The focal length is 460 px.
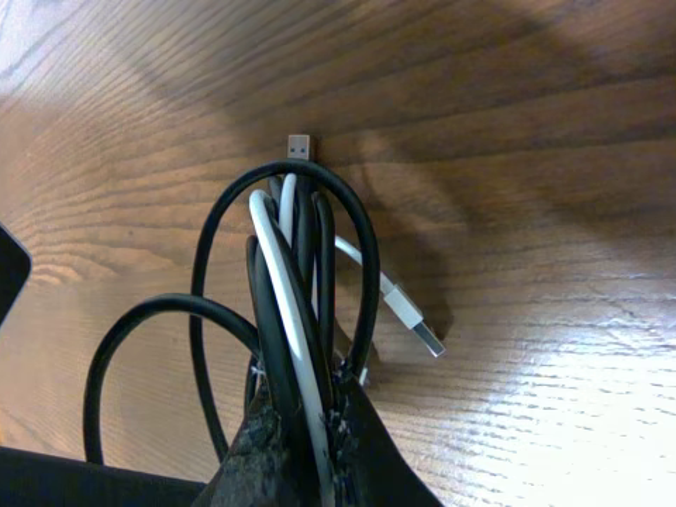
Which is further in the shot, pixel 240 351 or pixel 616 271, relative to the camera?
pixel 240 351

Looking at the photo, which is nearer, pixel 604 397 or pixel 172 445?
pixel 604 397

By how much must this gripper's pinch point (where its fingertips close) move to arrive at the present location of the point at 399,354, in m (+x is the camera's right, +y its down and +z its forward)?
(0.031, 0.003, 0.077)

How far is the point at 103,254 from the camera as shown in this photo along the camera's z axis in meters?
0.338

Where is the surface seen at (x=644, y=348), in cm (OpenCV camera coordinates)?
(7.7, 2.4, 12.2)

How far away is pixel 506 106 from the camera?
13.6cm

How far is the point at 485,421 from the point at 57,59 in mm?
408

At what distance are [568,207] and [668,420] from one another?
0.191 feet

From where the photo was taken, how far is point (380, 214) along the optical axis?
0.169 metres

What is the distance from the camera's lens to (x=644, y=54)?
114mm

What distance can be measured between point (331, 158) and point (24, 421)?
0.646 metres

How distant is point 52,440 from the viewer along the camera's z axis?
499 millimetres

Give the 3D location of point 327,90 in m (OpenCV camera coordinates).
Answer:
(-0.004, -0.063, 0.178)

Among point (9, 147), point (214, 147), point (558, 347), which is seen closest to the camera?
point (558, 347)

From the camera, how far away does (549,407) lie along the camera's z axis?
13.9 cm

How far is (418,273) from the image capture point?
0.162 m

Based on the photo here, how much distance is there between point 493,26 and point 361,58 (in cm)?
4.8

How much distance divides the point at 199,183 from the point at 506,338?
172 mm

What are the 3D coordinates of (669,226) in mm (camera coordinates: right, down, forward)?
(79, -7, 115)

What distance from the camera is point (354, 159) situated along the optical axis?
0.174 m

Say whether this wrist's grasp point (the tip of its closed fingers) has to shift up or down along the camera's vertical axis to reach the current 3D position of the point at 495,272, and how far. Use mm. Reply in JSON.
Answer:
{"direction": "up", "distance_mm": 29}

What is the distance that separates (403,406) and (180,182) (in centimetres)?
17.0

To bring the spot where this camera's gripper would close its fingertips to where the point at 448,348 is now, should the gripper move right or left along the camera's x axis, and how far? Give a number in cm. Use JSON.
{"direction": "right", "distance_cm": 4.5}

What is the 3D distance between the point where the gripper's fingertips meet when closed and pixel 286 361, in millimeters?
24

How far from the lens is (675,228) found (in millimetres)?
115

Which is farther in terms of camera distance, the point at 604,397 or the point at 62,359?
the point at 62,359

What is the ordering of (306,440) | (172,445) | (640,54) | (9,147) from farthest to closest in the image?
(9,147) → (172,445) → (640,54) → (306,440)
